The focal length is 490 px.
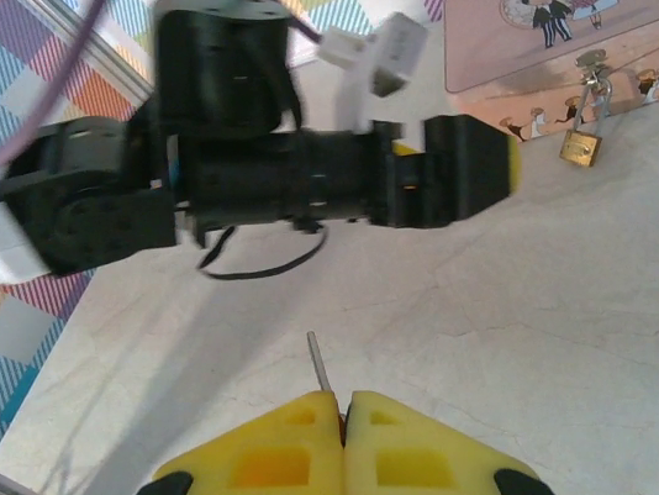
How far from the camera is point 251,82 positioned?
23.1 cm

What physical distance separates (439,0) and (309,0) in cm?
19.5

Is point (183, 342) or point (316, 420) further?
point (183, 342)

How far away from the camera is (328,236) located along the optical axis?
0.56m

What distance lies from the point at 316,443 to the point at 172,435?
0.51 m

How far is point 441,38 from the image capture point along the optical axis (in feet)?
2.10

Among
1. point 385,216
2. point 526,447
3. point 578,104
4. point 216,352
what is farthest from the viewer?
point 216,352

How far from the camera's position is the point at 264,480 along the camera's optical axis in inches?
2.97

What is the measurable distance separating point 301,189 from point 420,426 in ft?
0.69

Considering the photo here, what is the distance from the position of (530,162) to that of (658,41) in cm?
13.7

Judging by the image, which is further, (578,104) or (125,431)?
(125,431)

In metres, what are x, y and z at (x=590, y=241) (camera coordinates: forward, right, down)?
(0.388, 0.211, -0.005)

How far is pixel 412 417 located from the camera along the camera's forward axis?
0.263 feet

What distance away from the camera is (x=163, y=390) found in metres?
0.57

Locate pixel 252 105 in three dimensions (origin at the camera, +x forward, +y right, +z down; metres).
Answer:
(0.238, -0.038, -0.070)

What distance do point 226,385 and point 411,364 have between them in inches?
8.40

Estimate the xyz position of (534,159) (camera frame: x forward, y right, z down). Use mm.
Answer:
(458, 197, -84)

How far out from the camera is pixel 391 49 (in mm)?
289

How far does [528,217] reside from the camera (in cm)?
43.0

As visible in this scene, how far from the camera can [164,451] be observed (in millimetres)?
518

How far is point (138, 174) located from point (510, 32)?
1.192ft

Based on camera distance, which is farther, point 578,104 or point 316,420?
point 578,104

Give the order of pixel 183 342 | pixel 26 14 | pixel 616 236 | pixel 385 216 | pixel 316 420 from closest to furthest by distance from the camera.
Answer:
pixel 316 420
pixel 385 216
pixel 616 236
pixel 183 342
pixel 26 14
